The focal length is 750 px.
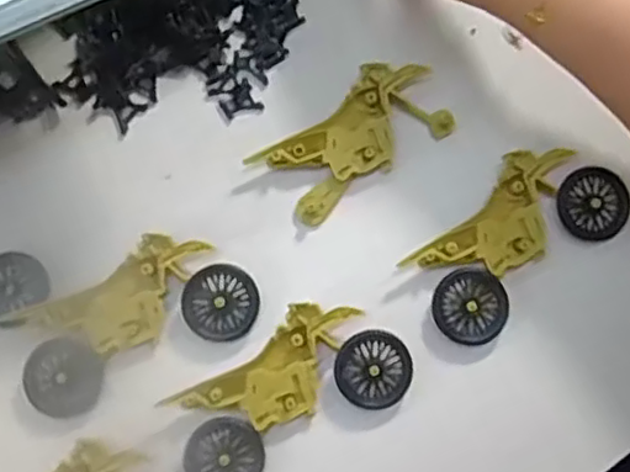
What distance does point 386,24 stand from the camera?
0.41 m

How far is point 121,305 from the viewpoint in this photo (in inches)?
14.99

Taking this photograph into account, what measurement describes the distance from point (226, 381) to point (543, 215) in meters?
0.18

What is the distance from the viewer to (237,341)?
382mm

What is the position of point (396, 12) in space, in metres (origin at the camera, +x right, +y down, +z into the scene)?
(0.045, -0.124, 0.413)

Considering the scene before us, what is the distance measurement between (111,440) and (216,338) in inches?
2.71

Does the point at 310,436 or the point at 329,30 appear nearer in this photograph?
the point at 310,436

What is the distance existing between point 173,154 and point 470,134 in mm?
159

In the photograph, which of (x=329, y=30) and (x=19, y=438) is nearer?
(x=19, y=438)

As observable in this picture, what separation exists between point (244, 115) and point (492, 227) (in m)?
0.14

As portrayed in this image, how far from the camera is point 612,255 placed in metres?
0.39

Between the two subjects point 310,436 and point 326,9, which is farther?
point 326,9

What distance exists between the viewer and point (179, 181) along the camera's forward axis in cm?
40.1

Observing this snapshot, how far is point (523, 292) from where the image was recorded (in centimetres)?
38.5

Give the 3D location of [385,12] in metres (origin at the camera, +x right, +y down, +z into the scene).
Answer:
(0.039, -0.124, 0.413)

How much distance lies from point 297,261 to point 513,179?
4.71 inches

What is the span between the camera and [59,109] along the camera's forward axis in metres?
0.41

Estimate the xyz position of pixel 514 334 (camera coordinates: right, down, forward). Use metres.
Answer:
(0.102, 0.050, 0.383)

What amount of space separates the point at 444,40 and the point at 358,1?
0.05m

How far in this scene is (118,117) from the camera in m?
0.41

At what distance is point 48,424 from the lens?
0.37 metres
